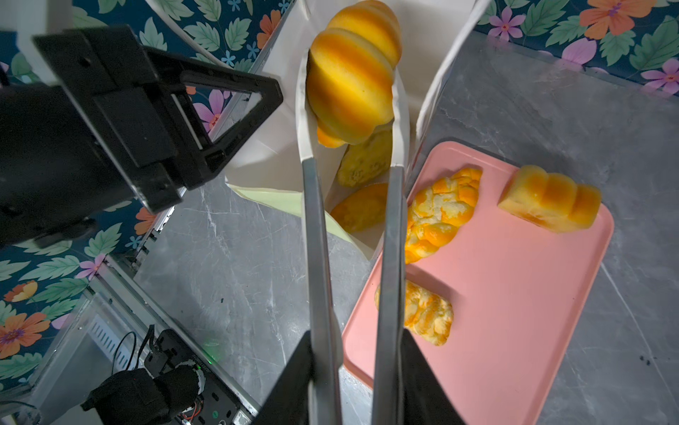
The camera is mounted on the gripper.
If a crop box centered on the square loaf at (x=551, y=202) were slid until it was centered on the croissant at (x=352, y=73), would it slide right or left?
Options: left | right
left
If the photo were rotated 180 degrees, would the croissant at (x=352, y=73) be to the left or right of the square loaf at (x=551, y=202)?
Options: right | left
right
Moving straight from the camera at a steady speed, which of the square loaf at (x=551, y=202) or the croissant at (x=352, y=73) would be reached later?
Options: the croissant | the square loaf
the square loaf
